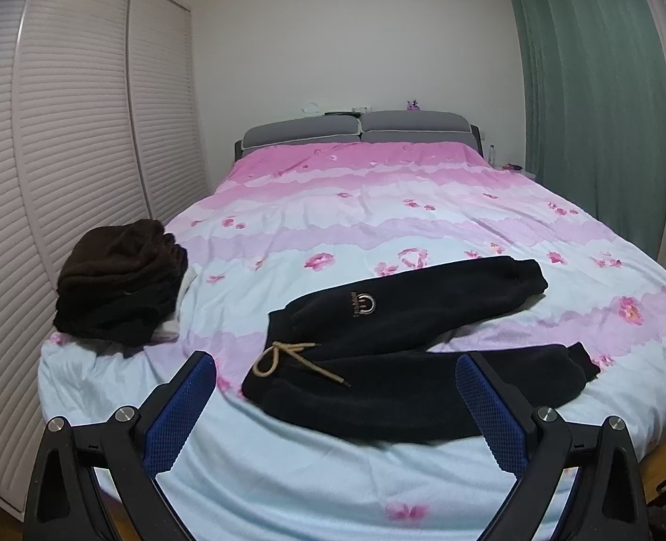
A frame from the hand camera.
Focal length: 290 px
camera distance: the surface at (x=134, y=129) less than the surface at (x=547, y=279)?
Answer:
No
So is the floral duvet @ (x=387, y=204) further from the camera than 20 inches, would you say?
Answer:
Yes
